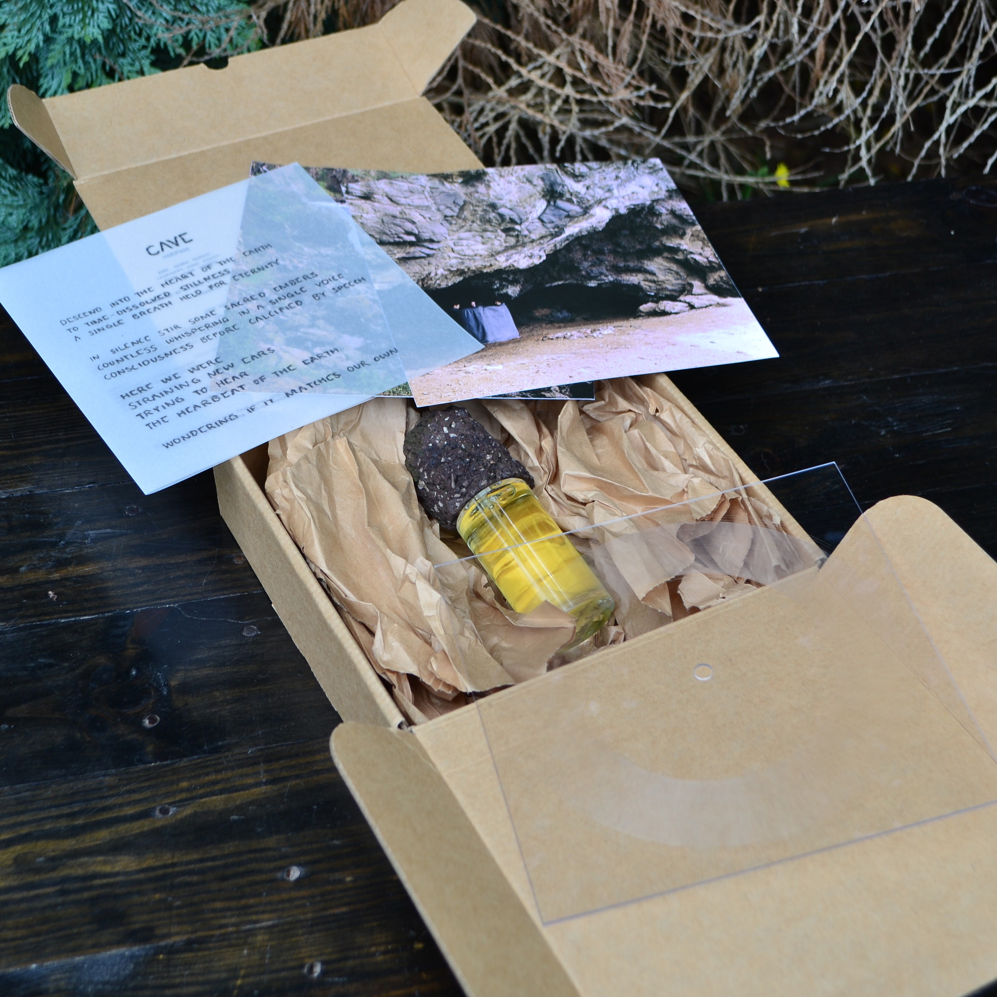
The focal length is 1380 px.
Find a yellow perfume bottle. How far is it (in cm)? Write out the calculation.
Location: (500, 520)
Opposite edges: (419, 420), (596, 629)
Size in the image = √((596 − 419)² + (629 − 420)²) = 274 px
Real size ≈ 7.7 cm
Distance = focal length × real size / size in the image = 1380 × 7.7 / 274 = 38.8 cm
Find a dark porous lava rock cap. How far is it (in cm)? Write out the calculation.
Location: (455, 462)
Opposite edges: (404, 444), (531, 486)
Size in the image = √((531 − 404)² + (486 − 444)²) = 134 px
Real size ≈ 3.9 cm
Distance = focal length × real size / size in the image = 1380 × 3.9 / 134 = 40.2 cm
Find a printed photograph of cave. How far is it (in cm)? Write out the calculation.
Location: (556, 271)
Opposite edges: (313, 176), (768, 339)
Size in the image = √((768 − 313)² + (339 − 176)²) = 483 px
Real size ≈ 16.0 cm
Distance = focal length × real size / size in the image = 1380 × 16.0 / 483 = 45.7 cm
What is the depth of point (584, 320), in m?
0.44
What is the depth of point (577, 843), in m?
0.32
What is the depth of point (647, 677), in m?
0.34
